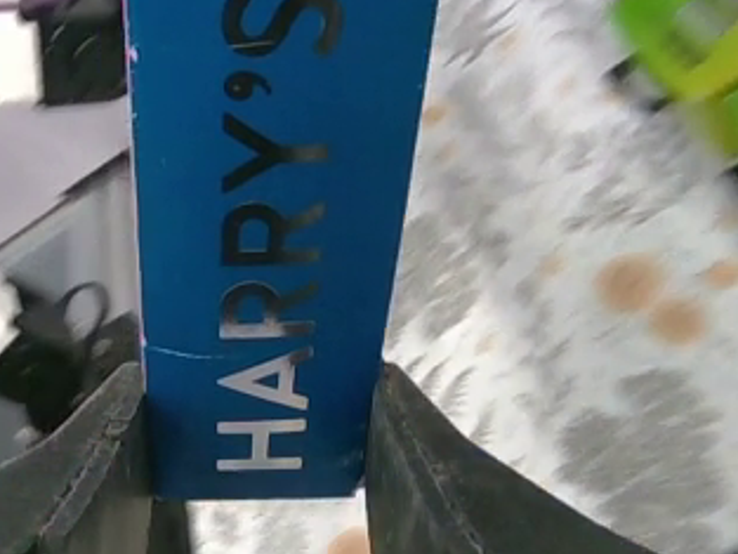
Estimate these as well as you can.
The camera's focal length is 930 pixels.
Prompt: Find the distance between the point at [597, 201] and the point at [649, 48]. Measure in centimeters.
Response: About 13.4 cm.

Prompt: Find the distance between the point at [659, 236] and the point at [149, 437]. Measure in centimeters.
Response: About 50.6 cm.

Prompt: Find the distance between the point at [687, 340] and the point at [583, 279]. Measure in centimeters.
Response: About 7.8 cm.

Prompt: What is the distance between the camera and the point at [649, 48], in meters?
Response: About 0.510 m.

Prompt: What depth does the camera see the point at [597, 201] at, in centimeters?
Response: About 62.2 cm.

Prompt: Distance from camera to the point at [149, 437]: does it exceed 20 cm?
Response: No.

